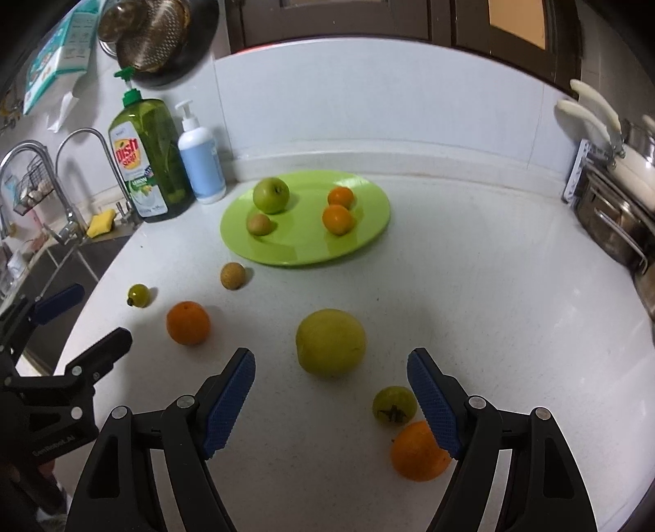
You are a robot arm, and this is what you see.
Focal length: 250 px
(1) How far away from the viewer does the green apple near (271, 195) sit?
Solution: roughly 306 mm
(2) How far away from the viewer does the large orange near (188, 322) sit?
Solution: roughly 188 mm
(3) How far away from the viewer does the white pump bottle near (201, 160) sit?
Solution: roughly 326 mm
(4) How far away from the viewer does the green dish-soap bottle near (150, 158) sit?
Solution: roughly 282 mm
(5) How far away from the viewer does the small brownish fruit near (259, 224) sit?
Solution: roughly 289 mm
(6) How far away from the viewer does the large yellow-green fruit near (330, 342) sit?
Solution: roughly 159 mm
